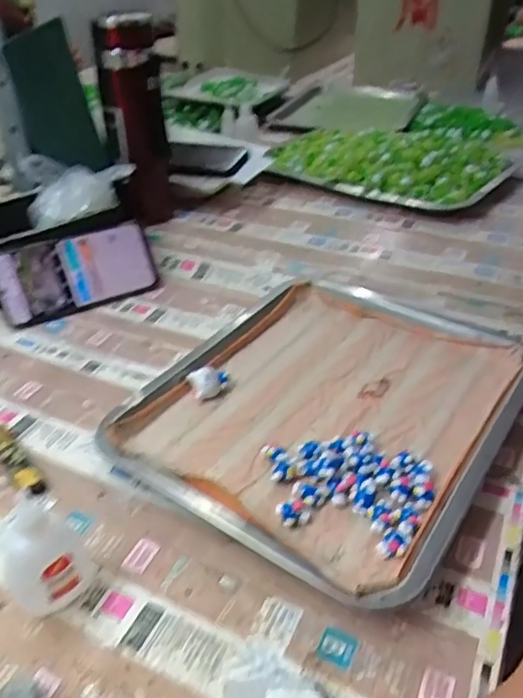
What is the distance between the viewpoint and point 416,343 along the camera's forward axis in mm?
537

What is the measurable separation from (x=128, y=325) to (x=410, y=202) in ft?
1.15

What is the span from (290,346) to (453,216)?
0.27 metres

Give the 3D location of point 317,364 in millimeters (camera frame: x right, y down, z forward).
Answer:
(51, 14, 542)

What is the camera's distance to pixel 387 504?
39.9cm

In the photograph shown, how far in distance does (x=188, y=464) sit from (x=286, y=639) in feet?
0.49

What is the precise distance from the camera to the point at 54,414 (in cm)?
49.6

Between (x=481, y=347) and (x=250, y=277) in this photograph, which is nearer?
(x=481, y=347)

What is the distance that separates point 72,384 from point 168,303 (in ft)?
0.47

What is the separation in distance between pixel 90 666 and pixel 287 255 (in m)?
0.43

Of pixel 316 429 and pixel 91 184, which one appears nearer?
pixel 316 429

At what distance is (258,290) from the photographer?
630 mm

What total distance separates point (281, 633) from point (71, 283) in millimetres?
408

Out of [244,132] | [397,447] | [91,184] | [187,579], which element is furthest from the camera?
[244,132]

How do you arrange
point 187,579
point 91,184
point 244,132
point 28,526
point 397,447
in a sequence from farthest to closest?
point 244,132, point 91,184, point 397,447, point 187,579, point 28,526

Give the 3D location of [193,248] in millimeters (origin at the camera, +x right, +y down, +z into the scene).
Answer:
(-79, -116, 681)

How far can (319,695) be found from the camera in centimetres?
30.7

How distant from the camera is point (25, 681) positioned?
0.31 metres

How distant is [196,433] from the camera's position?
1.541 feet

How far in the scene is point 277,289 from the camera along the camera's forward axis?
597 millimetres

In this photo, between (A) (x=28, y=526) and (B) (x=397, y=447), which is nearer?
(A) (x=28, y=526)

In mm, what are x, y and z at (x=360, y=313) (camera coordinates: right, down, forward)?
(97, -35, 579)

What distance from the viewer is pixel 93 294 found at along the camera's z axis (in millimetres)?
615
